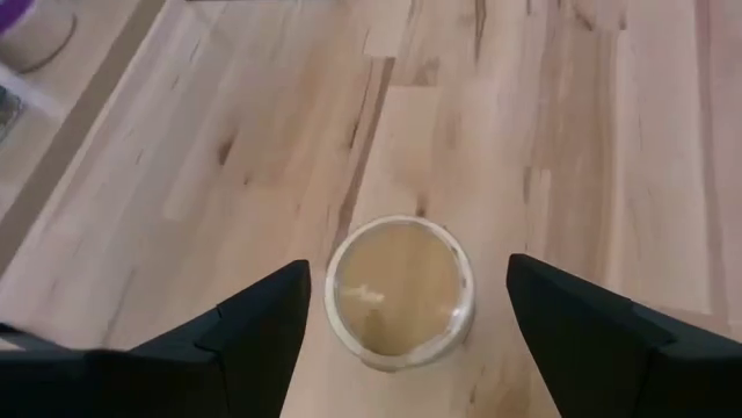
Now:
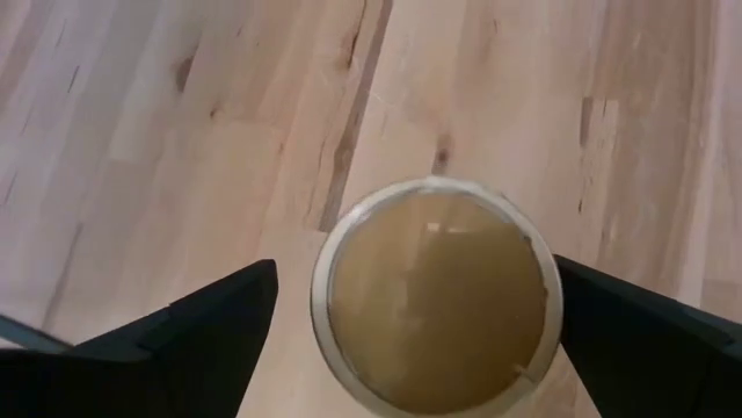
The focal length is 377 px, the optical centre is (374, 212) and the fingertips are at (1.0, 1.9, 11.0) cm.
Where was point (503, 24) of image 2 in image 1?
[465, 118]
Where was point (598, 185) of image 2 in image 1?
[539, 230]
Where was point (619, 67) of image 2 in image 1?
[549, 146]
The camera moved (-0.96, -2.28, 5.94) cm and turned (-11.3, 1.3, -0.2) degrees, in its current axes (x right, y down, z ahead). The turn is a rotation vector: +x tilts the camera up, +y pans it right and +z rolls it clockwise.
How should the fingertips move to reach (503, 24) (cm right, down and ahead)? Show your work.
Same point in image 1: (465, 118)
Lens distortion: small
Corrected for the turn = (465, 118) rotated by (11.3, -1.3, 0.2) degrees = (463, 35)
Parallax in x = 463 - 503 = -40 px
Pixels from centre = 463 - 374 = 89 px
Depth = (focal length * move right - pixels from centre * move ahead) / parallax = (377 * (-0.96) - 89 * 5.94) / (-40) = (-361.92 - 528.66) / (-40) = -890.58 / (-40) = 22.3 cm
Right of the camera = (x - centre x) * depth / focal length = (503 - 374) * 22.3 / 377 = 7.6 cm
Down from the camera = (y - centre y) * depth / focal length = (24 - 212) * 22.3 / 377 = -11.1 cm
From the fingertips = (right, down, depth) - fingertips = (7.6, -11.1, 22.3) - (1.0, 1.9, 11.0) = (6.6, -13.0, 11.3) cm
Between the fingers? no
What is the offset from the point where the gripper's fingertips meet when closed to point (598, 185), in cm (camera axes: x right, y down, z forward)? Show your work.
Same point in image 1: (539, 230)
Lens distortion: small
Corrected for the turn = (539, 230) rotated by (11.3, -1.3, 0.2) degrees = (531, 156)
Parallax in x = 531 - 598 = -67 px
Pixels from centre = 531 - 374 = 157 px
Depth = (focal length * move right - pixels from centre * move ahead) / parallax = (377 * (-0.96) - 157 * 5.94) / (-67) = (-361.92 - 932.58) / (-67) = -1294.5 / (-67) = 19.3 cm
Right of the camera: about 11.6 cm
Down from the camera: about -1.4 cm
From the fingertips = (right, down, depth) - fingertips = (11.6, -1.4, 19.3) - (1.0, 1.9, 11.0) = (10.6, -3.3, 8.3) cm
Between the fingers? no
